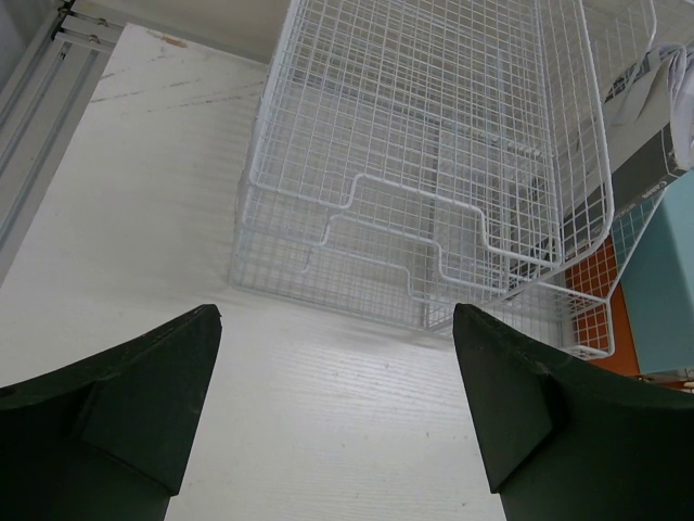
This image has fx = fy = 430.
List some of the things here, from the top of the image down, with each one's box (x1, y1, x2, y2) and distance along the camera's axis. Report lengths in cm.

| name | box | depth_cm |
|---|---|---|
| light blue box | [621, 175, 694, 373] | 43.2 |
| white wire basket | [232, 194, 661, 359] | 48.2 |

